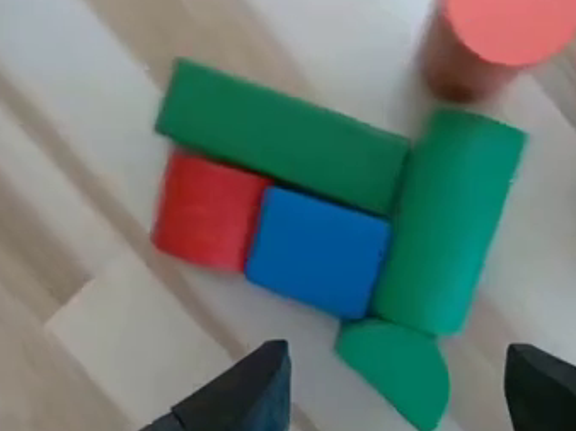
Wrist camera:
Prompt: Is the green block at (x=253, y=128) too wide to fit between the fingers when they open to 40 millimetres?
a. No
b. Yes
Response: a. No

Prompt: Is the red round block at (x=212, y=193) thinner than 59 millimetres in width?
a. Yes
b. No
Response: a. Yes

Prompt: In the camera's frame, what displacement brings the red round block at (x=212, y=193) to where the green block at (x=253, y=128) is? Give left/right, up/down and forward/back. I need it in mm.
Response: Right by 11 millimetres, up by 19 millimetres, forward by 2 millimetres

